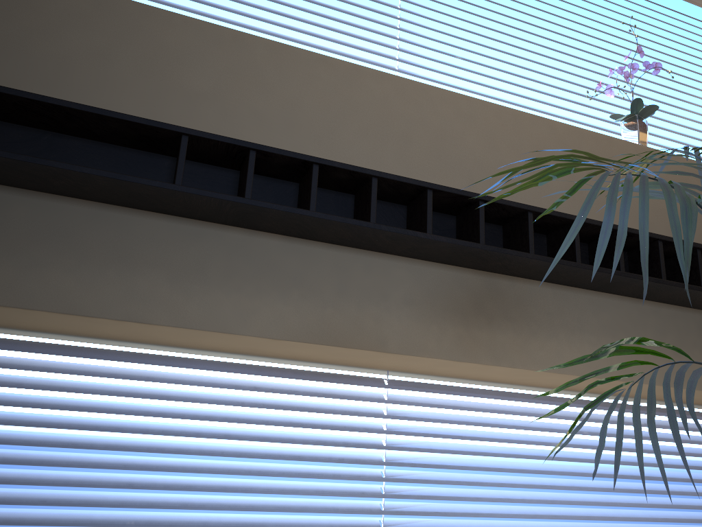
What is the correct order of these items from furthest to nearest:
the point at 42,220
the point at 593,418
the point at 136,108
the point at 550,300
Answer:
1. the point at 593,418
2. the point at 550,300
3. the point at 136,108
4. the point at 42,220

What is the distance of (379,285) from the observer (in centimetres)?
219

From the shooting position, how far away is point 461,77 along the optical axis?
3073 mm

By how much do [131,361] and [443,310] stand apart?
114 cm

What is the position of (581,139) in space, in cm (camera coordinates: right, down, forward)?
(104, -63, 275)

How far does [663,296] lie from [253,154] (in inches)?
71.1

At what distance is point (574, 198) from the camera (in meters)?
2.64

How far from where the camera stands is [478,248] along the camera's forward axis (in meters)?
2.14

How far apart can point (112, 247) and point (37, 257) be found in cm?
21

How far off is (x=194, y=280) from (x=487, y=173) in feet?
4.18

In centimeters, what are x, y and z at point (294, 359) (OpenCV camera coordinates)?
(-22, 31, 238)

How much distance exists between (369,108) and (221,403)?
1.26 meters

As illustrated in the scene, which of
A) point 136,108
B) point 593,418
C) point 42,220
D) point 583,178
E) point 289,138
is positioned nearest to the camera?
point 583,178

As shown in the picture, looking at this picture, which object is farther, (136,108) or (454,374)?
(454,374)

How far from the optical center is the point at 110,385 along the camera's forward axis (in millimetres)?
2133

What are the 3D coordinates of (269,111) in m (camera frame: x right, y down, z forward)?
(-0.30, -0.61, 2.22)

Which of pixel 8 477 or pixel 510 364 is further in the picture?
pixel 510 364

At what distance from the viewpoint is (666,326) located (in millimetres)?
2638

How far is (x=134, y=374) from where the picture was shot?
2.15 m

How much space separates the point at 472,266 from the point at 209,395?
1.10 m

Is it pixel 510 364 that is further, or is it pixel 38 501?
pixel 510 364

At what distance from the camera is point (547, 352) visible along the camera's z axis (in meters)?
2.38

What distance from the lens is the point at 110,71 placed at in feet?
6.71
